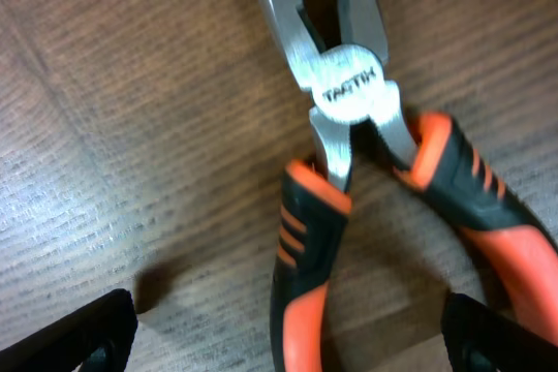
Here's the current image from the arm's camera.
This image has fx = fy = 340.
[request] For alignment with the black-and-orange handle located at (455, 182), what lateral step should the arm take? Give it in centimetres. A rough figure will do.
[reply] 4 right
